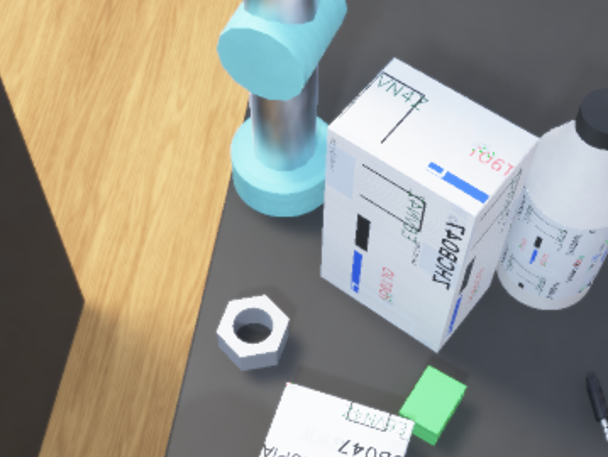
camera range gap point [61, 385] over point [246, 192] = 837mm
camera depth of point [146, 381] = 1504mm
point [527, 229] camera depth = 586mm
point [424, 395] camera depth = 585mm
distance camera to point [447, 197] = 498mm
